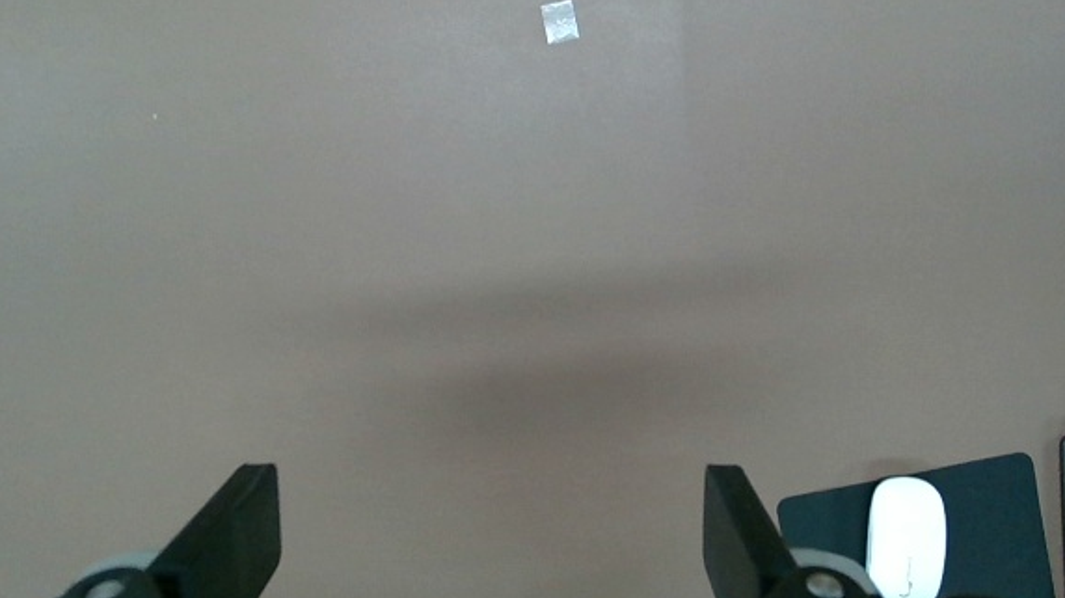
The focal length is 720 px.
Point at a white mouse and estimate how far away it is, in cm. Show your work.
Pixel: (907, 522)
Edges: (869, 541), (945, 546)
Span in pixels = sqrt((945 - 869)^2 + (546 - 541)^2) = 76 px
Actual span: about 5.7 cm
Depth = focal length * actual span / span in pixels = 720 * 5.7 / 76 = 54.0 cm
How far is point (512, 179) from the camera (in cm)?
56.8
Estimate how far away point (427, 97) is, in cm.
56.3
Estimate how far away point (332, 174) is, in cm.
57.2
